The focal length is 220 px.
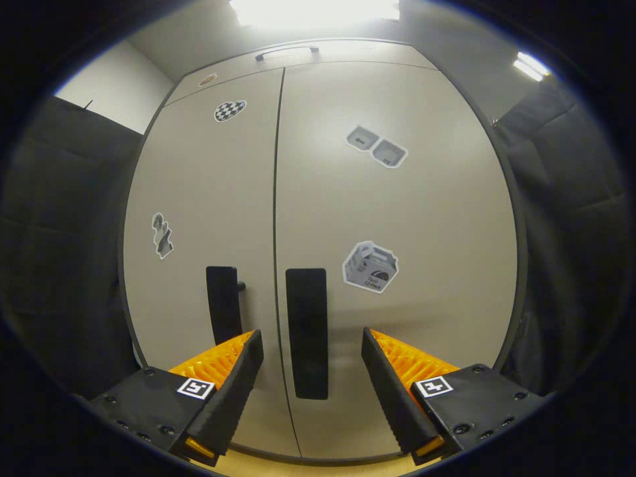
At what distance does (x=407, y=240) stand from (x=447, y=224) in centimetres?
4.4

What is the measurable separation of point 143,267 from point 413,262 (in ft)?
1.020

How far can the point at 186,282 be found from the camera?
193 mm

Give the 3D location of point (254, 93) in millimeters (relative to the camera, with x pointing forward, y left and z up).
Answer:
(217, 86, 228)

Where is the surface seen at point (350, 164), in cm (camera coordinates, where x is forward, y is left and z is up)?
(18.6, -3.0, 7.8)

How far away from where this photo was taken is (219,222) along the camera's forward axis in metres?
0.195

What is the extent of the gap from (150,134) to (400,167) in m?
0.402

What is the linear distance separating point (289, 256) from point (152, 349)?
266 mm

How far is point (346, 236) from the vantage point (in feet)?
0.585

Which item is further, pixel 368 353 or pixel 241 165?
pixel 241 165

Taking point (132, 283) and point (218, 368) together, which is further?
point (132, 283)

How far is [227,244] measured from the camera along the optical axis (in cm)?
19.1

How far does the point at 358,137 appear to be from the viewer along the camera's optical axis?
0.188 m

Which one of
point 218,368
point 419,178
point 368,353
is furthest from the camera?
point 419,178

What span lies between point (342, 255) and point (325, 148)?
118mm

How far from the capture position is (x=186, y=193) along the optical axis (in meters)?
0.206

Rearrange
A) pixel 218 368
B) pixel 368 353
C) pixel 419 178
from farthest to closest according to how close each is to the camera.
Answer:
1. pixel 419 178
2. pixel 368 353
3. pixel 218 368

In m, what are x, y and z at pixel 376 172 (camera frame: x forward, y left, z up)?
(0.181, -0.054, 0.069)

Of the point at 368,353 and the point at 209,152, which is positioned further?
the point at 209,152

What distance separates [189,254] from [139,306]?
0.139 metres

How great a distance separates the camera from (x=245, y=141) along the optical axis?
20.5cm

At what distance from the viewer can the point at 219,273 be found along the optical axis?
0.153 m

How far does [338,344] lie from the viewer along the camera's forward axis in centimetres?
16.7
